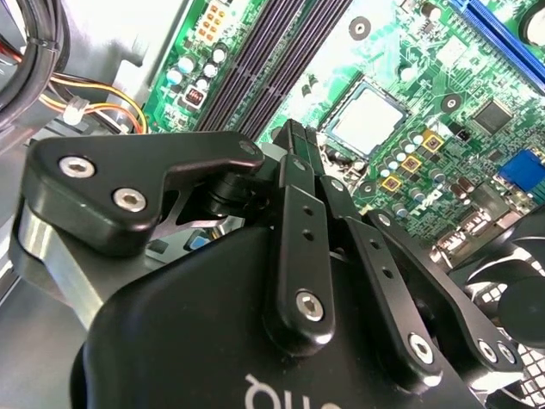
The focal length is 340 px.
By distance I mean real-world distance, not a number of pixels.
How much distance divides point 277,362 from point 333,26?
17.0cm

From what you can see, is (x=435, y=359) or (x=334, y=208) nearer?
(x=435, y=359)

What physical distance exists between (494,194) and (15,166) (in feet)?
0.926

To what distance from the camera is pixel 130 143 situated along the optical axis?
0.293 ft

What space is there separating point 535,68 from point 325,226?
0.179 metres

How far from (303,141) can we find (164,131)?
101mm

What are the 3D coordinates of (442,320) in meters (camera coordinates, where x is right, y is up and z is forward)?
(0.052, -0.035, 0.104)

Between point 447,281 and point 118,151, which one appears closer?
point 118,151

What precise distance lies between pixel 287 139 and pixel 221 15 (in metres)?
0.073

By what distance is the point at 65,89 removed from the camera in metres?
0.184

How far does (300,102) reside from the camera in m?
0.207

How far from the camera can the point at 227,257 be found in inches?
3.11

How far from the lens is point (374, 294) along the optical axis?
84 mm

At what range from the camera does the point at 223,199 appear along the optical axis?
11.7 centimetres

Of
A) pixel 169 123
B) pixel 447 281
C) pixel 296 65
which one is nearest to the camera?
pixel 447 281

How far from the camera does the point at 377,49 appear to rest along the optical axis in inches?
7.45

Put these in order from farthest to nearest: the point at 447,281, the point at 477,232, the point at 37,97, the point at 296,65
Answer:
the point at 477,232 → the point at 296,65 → the point at 37,97 → the point at 447,281

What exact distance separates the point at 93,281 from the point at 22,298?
196 mm

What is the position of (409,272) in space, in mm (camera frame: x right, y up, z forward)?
(46, -23, 115)

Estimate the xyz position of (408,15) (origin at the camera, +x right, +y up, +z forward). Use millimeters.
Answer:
(72, 100, 180)

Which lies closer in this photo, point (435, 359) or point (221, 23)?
point (435, 359)

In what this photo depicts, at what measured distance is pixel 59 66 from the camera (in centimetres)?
18.9

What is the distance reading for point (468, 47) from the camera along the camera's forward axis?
0.190 meters
